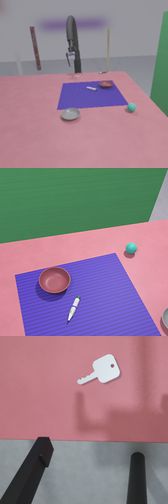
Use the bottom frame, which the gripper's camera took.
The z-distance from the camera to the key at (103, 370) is 17.9 centimeters.
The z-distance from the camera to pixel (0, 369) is 22.4 centimeters.
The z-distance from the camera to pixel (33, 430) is 23.8 centimeters.
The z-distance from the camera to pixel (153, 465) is 99.1 centimeters.
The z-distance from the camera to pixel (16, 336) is 20.3 centimeters.
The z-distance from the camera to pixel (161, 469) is 98.1 centimeters.
